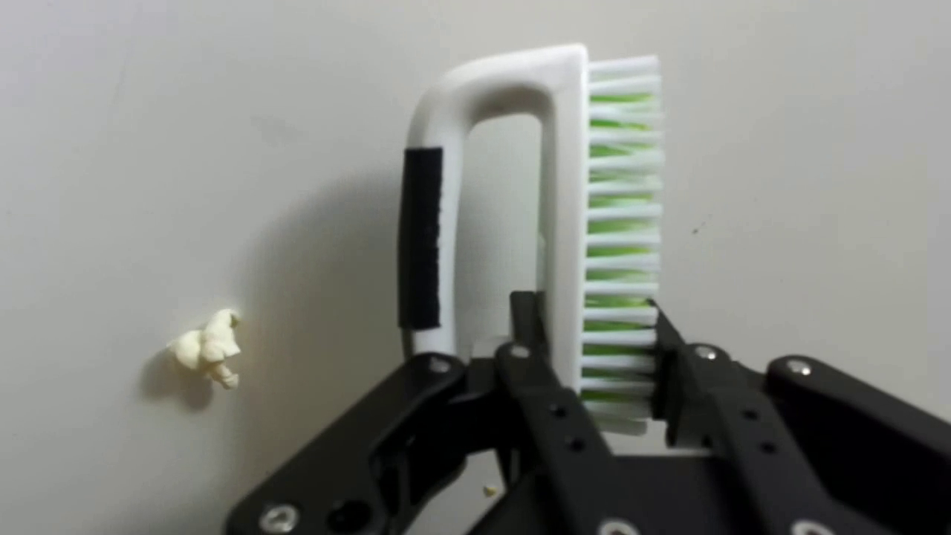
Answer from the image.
width across the black strip at (417,262) - 1.0 cm
length of the black strip at (417,262) - 4.6 cm
the black strip at (417,262) depth (from camera) - 13.7 cm
the white plastic scrubbing brush camera range - 13.5 cm
